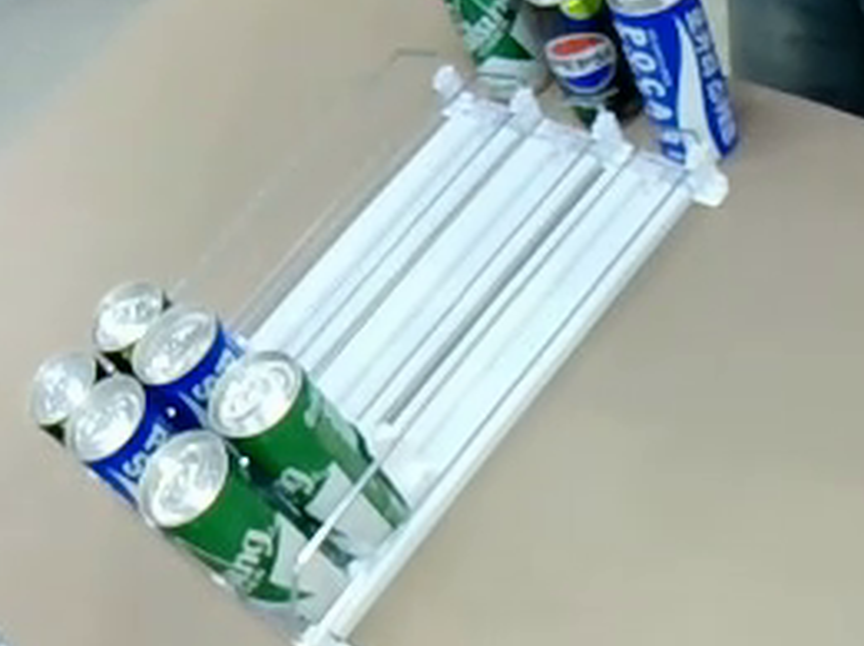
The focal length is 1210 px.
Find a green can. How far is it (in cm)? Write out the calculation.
Pixel: (299, 445)
Edges: (272, 485), (346, 419)
Size in pixels = sqrt((346 - 272)**2 + (485 - 419)**2) = 99 px
True size ~ 5.1 cm
Distance from the camera = focal length * true size / size in pixels = 1210 * 5.1 / 99 = 62.3 cm
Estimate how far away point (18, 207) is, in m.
1.00
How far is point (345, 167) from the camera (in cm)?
86.0
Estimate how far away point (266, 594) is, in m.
0.61
